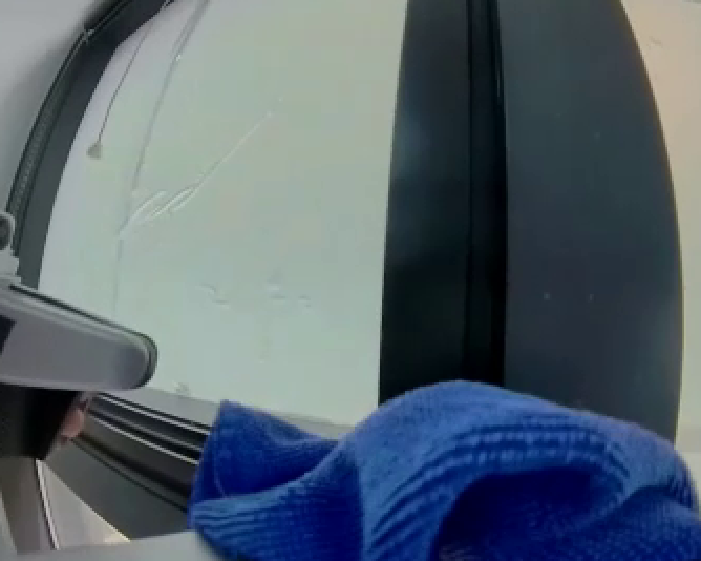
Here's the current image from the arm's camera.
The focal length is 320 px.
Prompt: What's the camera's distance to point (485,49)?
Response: About 13 centimetres.

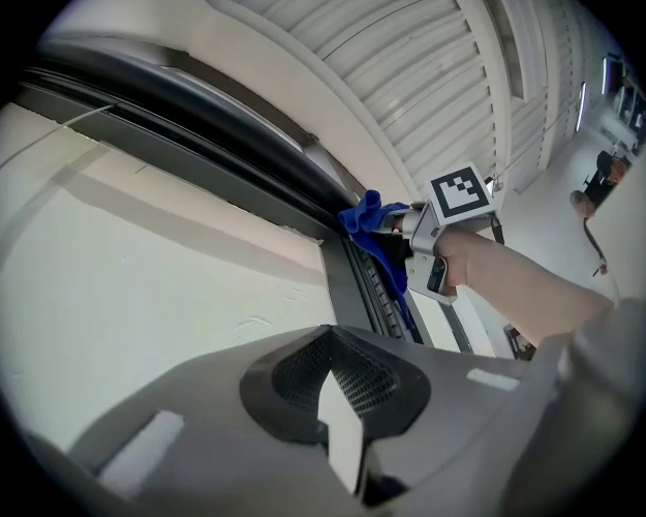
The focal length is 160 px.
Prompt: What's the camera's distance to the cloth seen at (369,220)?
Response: About 23 centimetres.

